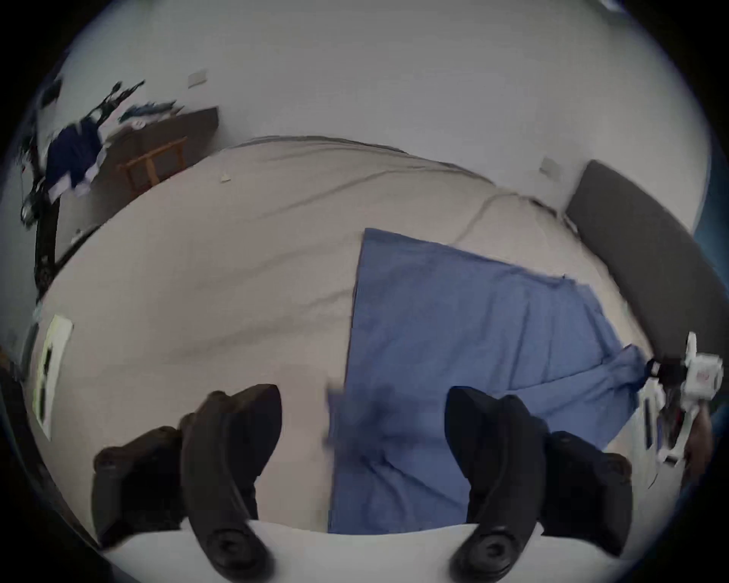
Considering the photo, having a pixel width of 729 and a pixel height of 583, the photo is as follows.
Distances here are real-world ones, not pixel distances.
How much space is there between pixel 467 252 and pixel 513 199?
0.792 m

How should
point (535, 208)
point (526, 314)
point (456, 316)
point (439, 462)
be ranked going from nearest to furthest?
1. point (439, 462)
2. point (456, 316)
3. point (526, 314)
4. point (535, 208)

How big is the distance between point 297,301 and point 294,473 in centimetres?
17.5

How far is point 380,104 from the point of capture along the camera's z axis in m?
0.801

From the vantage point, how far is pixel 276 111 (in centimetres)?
83.8

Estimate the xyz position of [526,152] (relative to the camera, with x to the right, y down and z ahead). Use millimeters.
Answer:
(896, -780, 808)

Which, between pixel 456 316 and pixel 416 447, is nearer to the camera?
pixel 416 447

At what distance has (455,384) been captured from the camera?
7.85 inches

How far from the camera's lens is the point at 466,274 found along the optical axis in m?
0.324

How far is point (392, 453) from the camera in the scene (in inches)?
5.85

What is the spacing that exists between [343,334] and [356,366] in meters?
0.036

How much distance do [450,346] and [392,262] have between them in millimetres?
144

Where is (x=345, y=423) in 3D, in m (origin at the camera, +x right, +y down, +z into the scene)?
(-0.017, 0.111, 0.162)

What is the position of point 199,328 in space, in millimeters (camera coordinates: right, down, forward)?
(-180, 40, 188)

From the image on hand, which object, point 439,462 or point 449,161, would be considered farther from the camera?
point 449,161

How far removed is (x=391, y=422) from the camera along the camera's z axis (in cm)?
16.7

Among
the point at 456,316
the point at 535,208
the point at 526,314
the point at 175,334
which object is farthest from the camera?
the point at 535,208

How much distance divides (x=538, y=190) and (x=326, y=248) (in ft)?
4.590

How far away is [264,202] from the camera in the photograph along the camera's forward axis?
38.2 centimetres

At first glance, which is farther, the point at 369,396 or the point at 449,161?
the point at 449,161

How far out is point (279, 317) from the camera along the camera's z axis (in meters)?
0.218

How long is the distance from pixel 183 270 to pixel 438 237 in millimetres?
429

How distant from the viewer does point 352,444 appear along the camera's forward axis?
150 mm
